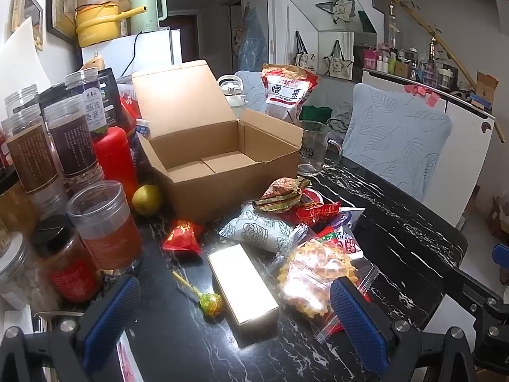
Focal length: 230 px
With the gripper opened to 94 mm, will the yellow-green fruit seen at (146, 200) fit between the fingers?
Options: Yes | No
Yes
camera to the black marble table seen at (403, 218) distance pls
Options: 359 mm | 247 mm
359 mm
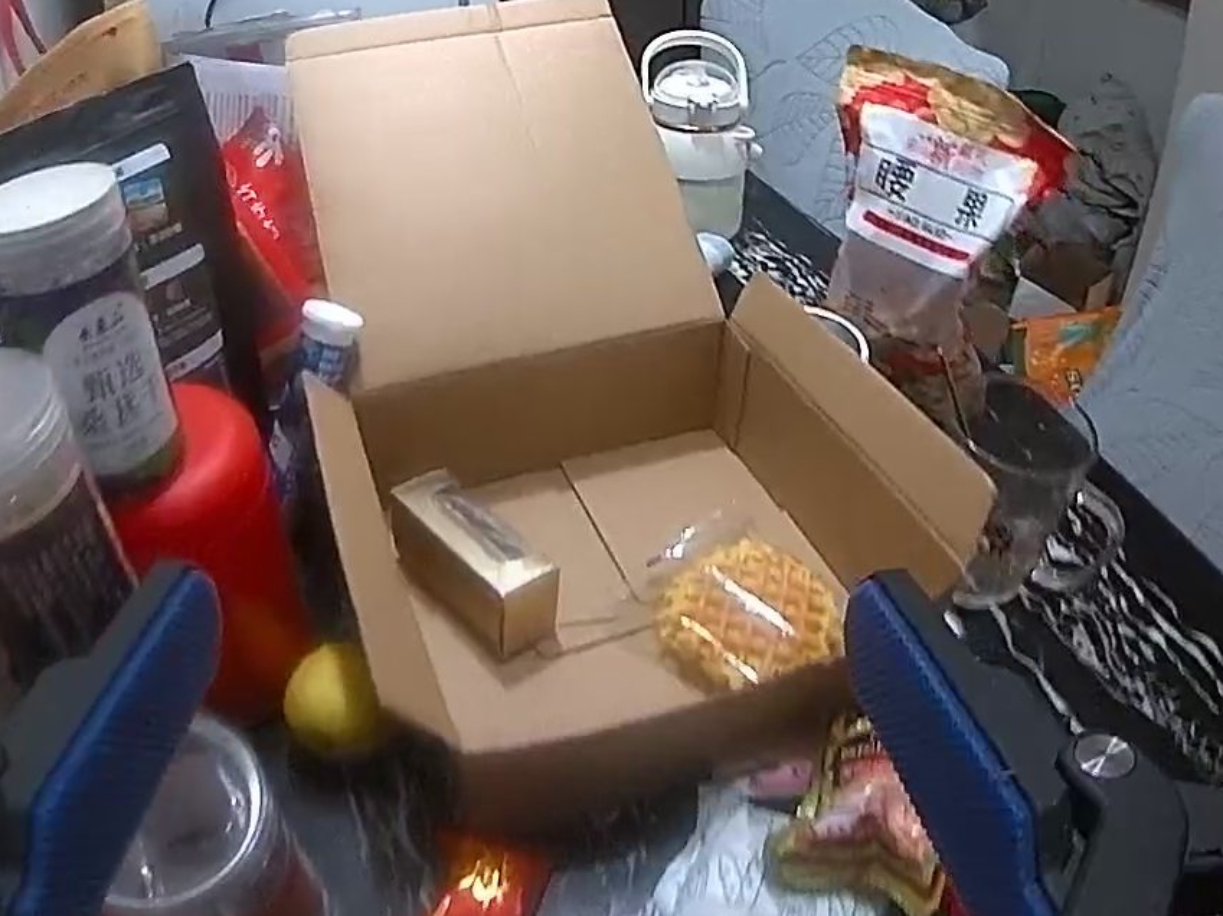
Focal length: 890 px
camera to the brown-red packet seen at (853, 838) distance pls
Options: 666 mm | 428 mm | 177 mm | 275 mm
275 mm
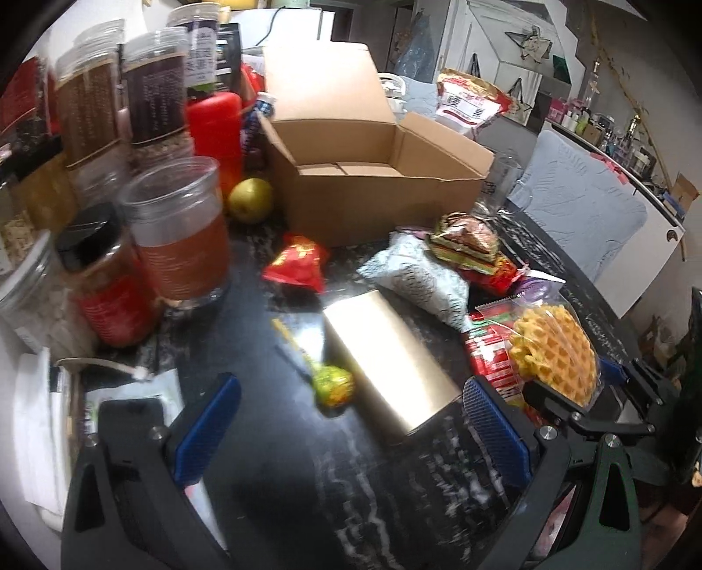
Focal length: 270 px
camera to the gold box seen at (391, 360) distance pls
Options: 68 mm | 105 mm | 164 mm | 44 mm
164 mm
